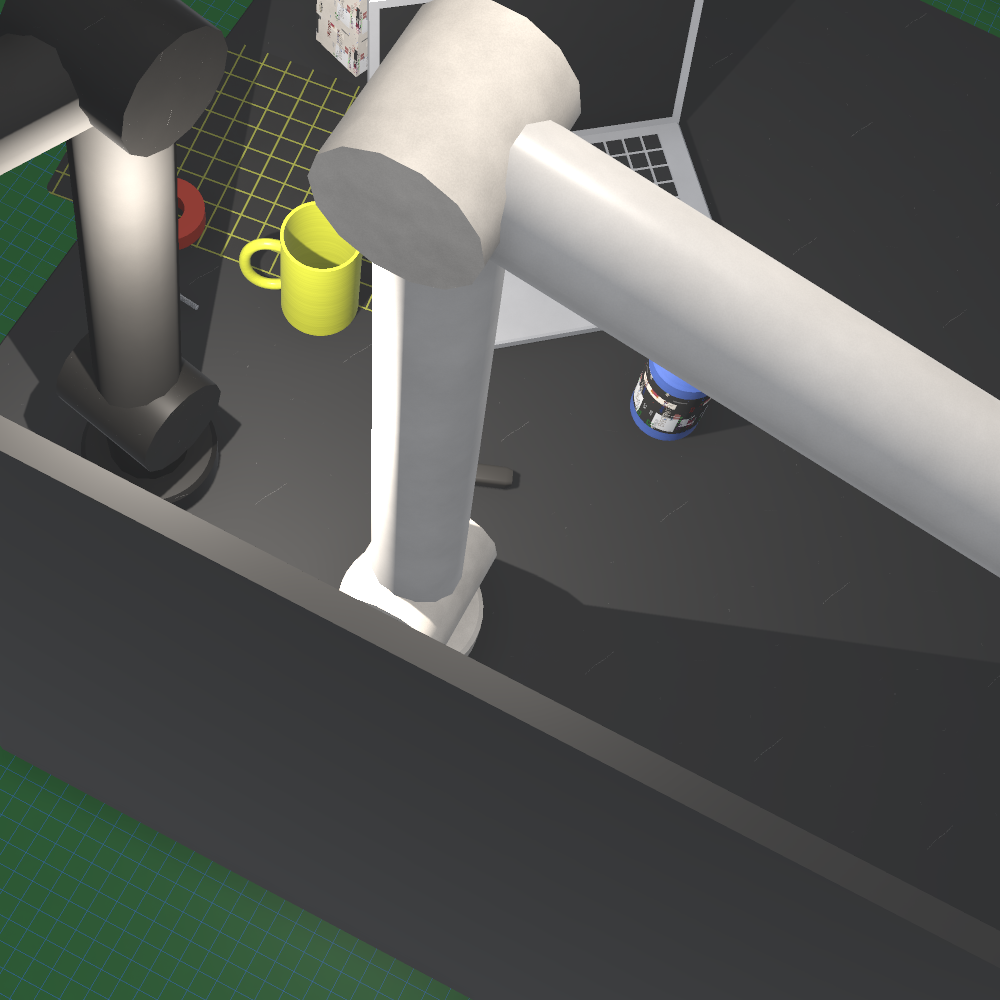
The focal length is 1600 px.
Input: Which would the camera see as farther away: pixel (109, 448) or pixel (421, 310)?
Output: Pixel (109, 448).
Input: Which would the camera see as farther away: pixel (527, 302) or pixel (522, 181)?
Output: Pixel (527, 302).
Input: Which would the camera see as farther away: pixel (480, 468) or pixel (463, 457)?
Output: Pixel (480, 468).
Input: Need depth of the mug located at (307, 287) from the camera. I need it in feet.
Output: 4.6 feet.
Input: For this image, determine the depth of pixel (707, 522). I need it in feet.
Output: 4.8 feet.
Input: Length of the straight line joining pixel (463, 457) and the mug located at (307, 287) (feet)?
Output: 1.4 feet.
